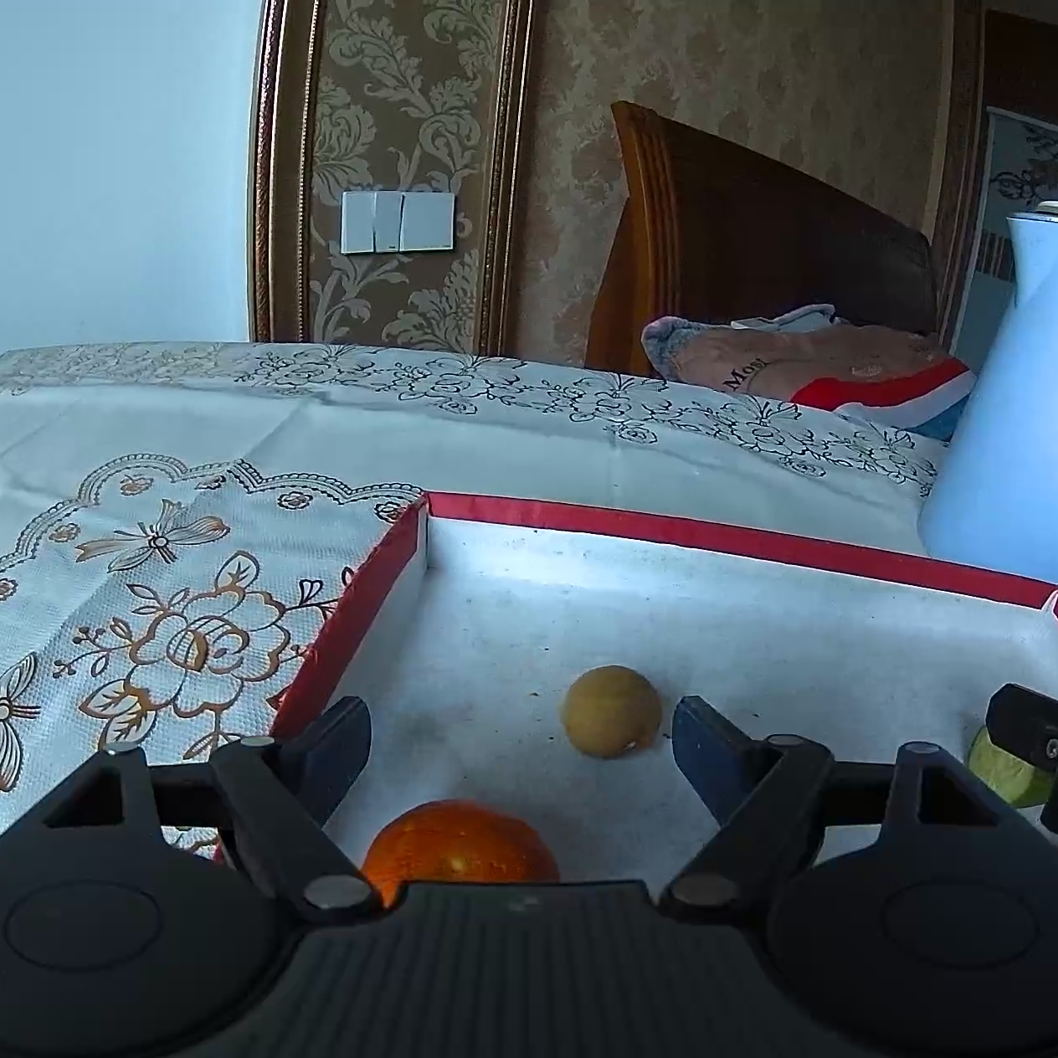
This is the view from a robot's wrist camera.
What would you say the width of the tan round fruit seen at (x=610, y=708) is, in inches?
Answer:
1.2 inches
Where along the depth axis is the tan round fruit seen at (x=610, y=708), counting from the camera, in inches?
Answer:
7.0 inches
depth from camera for the smaller orange
(in inches)
Answer:
4.7 inches
How far away does the green fruit seen at (x=1014, y=780) sit from the point where this was shot, in inches?
Answer:
5.9 inches
